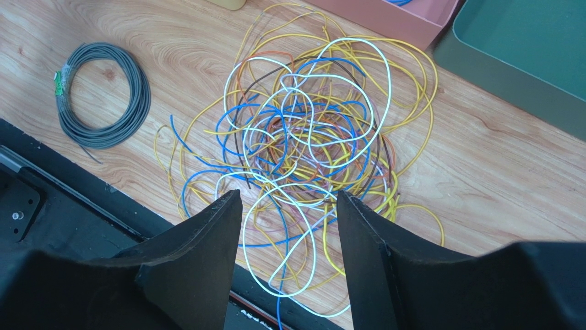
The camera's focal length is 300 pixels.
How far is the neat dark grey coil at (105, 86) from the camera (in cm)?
34.9
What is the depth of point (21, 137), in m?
0.374
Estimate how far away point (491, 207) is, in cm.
28.3
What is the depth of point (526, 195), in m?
0.278
